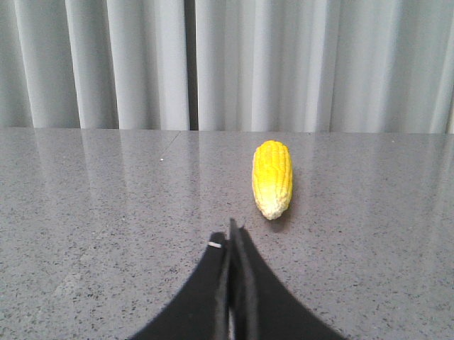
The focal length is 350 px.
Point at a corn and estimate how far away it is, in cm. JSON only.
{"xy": [273, 178], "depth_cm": 38.0}
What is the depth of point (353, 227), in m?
0.360
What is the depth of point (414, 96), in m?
0.729
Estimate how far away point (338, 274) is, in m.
0.285
